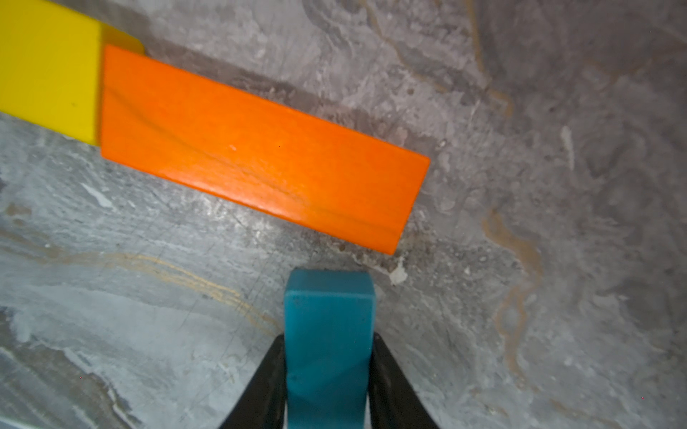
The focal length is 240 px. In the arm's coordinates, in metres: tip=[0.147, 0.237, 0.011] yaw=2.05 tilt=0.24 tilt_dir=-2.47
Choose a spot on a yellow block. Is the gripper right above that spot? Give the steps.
Yellow block: at (53, 42)
Spot straight below the gripper: (331, 348)
Error right in the picture ≈ -0.070 m
Error up in the picture ≈ 0.096 m
Picture right, in the arm's axes = (cos(yaw), sin(yaw)) = (cos(2.05), sin(2.05)) = (-0.461, 0.887)
Picture up, in the arm's axes = (-sin(yaw), cos(yaw)) = (-0.887, -0.461)
Move = error right · picture right + error up · picture up = -0.070 · (-0.461, 0.887) + 0.096 · (-0.887, -0.461) = (-0.053, -0.106) m
Target = tip + move = (0.147, 0.237) + (-0.053, -0.106) = (0.094, 0.131) m
Length of the move = √((-0.053)² + (-0.106)²) = 0.119 m
Lined up (within 0.02 m)? 0.119 ≥ 0.02, so no
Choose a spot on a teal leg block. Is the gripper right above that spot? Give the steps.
Teal leg block: at (330, 301)
Spot straight below the gripper: (331, 348)
Error right in the picture ≈ 0.000 m
Error up in the picture ≈ 0.028 m
Picture right, in the arm's axes = (cos(yaw), sin(yaw)) = (cos(2.05), sin(2.05)) = (-0.461, 0.887)
Picture up, in the arm's axes = (-sin(yaw), cos(yaw)) = (-0.887, -0.461)
Move = error right · picture right + error up · picture up = 0.000 · (-0.461, 0.887) + 0.028 · (-0.887, -0.461) = (-0.025, -0.013) m
Target = tip + move = (0.147, 0.237) + (-0.025, -0.013) = (0.122, 0.224) m
Length of the move = √((-0.025)² + (-0.013)²) = 0.028 m
Lined up (within 0.02 m)? 0.028 ≥ 0.02, so no
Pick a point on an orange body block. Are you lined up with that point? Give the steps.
Orange body block: at (184, 128)
Spot straight below the gripper: (331, 348)
Error right in the picture ≈ -0.040 m
Error up in the picture ≈ 0.076 m
Picture right, in the arm's axes = (cos(yaw), sin(yaw)) = (cos(2.05), sin(2.05)) = (-0.461, 0.887)
Picture up, in the arm's axes = (-sin(yaw), cos(yaw)) = (-0.887, -0.461)
Move = error right · picture right + error up · picture up = -0.040 · (-0.461, 0.887) + 0.076 · (-0.887, -0.461) = (-0.049, -0.071) m
Target = tip + move = (0.147, 0.237) + (-0.049, -0.071) = (0.098, 0.166) m
Length of the move = √((-0.049)² + (-0.071)²) = 0.086 m
Lined up (within 0.02 m)? 0.086 ≥ 0.02, so no
